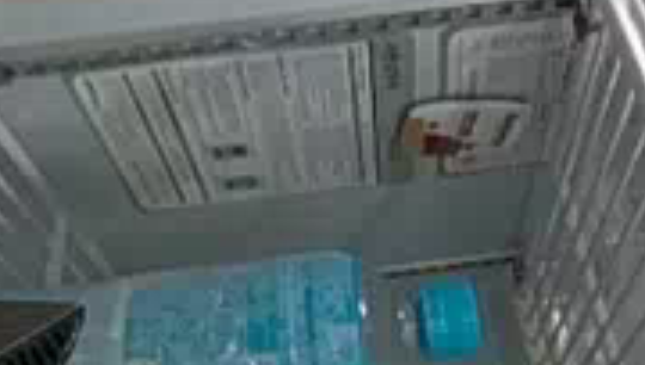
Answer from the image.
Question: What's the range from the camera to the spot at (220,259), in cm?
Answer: I'd estimate 54 cm.

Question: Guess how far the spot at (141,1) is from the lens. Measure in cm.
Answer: It's roughly 32 cm from the lens.

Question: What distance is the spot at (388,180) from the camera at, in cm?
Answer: It's about 47 cm away.

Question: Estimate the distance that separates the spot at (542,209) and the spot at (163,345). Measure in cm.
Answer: roughly 26 cm

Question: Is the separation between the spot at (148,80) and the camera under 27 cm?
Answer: no

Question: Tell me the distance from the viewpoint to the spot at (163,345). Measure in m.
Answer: About 0.29 m from the camera.

